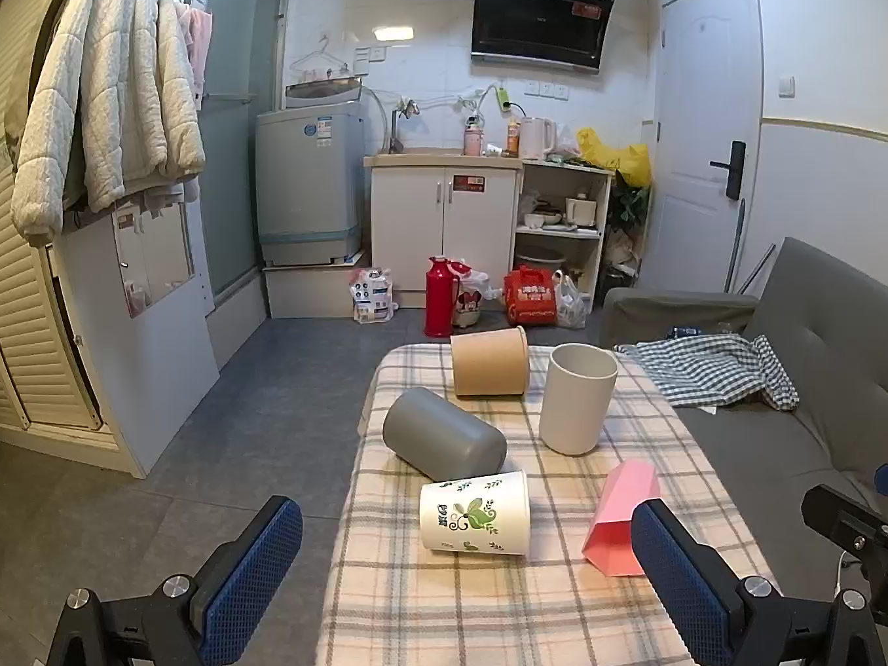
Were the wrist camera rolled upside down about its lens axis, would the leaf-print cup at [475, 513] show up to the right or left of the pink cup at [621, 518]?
right
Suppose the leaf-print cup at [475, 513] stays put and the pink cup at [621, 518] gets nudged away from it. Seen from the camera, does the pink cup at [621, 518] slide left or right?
right
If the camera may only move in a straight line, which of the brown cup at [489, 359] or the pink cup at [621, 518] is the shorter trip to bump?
the pink cup
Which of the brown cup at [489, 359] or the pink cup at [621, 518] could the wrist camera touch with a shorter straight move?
the pink cup
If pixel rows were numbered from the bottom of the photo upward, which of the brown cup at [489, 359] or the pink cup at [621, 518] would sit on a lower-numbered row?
the pink cup
